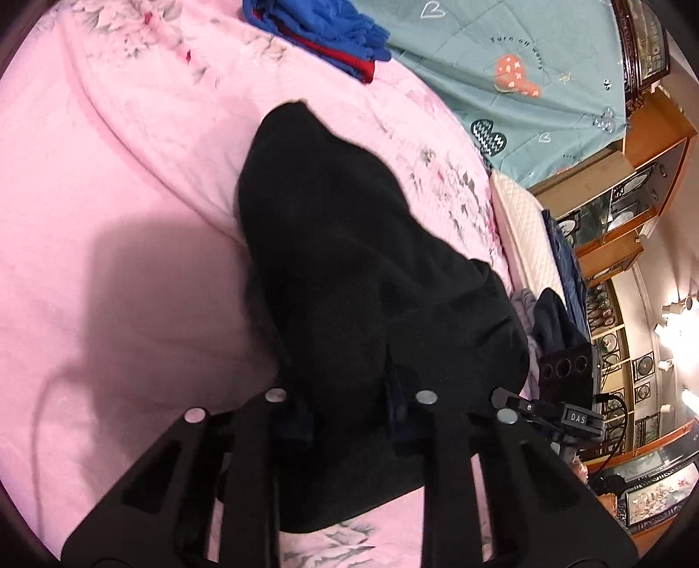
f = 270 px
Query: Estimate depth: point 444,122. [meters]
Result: Close to 0.460 meters.
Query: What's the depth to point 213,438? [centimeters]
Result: That's 6.2 centimeters.
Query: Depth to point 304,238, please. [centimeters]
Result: Somewhere near 12.7 centimeters.
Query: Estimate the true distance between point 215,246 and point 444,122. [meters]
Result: That's roughly 0.524 meters.
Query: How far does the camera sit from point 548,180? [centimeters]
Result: It's roughly 85.1 centimeters from the lens.
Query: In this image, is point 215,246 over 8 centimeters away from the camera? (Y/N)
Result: Y
